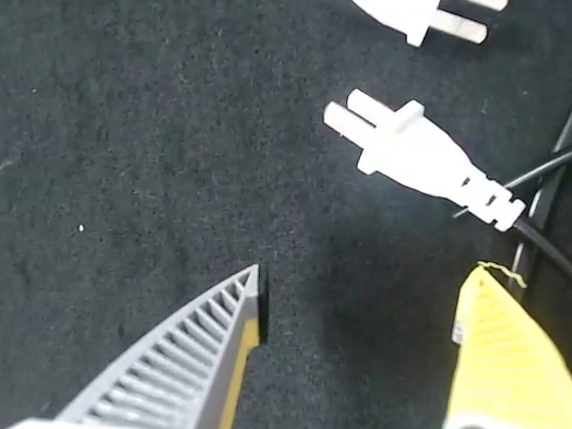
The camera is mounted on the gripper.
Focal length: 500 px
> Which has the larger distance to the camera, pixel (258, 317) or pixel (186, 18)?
pixel (186, 18)
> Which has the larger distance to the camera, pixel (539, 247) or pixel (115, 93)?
pixel (115, 93)
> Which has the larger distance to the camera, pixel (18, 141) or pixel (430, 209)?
pixel (18, 141)
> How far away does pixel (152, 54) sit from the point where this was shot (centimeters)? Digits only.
17.2
